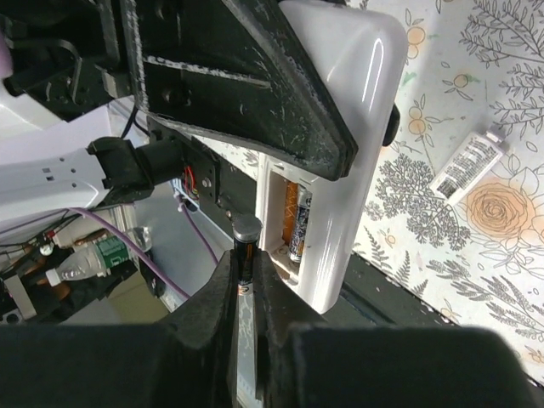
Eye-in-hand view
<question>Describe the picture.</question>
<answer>Robot grippers work over a table with a floral cover, where a white device has its battery compartment open.</answer>
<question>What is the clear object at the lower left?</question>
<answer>A plastic bottle</answer>
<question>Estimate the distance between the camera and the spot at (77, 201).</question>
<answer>0.434 meters.</answer>
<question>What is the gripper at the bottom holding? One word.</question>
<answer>Battery</answer>
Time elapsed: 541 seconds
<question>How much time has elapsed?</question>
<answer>541 seconds</answer>
